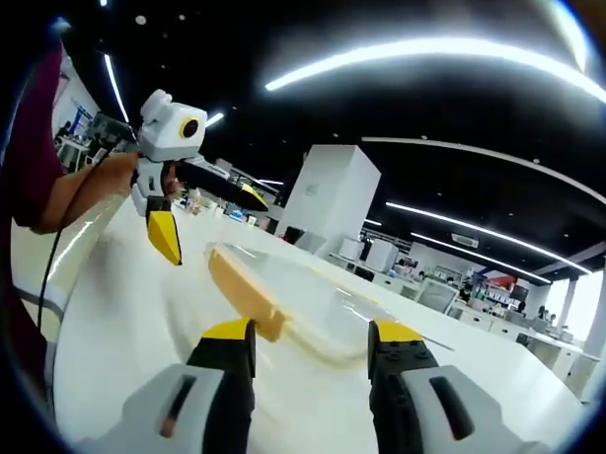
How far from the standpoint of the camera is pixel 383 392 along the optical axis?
55mm

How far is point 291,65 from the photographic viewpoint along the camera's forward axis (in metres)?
2.12

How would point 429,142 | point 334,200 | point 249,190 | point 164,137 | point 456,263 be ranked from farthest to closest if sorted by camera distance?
point 456,263 → point 334,200 → point 429,142 → point 249,190 → point 164,137

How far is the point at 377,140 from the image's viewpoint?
2.91m

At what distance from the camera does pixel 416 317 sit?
0.55 meters

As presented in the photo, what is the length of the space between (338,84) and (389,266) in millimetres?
2494

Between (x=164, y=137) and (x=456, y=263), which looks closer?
(x=164, y=137)

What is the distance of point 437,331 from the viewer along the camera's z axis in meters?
0.45

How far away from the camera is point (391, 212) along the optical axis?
5.07 m

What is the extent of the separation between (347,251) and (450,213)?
304.8cm

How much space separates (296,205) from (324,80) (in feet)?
6.71

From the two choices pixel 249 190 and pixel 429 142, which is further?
pixel 429 142

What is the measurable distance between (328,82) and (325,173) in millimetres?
1487

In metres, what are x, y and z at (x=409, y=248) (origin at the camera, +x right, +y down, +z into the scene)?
(2.888, 0.569, 5.148)

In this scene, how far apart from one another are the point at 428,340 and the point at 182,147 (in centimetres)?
56.3

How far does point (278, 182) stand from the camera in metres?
4.91

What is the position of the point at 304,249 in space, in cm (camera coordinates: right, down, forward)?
(1.5, 22.6, 211.2)

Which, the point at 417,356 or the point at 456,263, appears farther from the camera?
the point at 456,263

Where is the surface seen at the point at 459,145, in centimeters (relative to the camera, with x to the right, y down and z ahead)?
(204.4, -110.2, 202.1)

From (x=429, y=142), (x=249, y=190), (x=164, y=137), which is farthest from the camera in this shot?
(x=429, y=142)

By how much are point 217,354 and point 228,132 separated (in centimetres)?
535.4

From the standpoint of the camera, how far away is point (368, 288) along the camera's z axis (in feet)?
2.70

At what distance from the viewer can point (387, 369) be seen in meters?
0.07
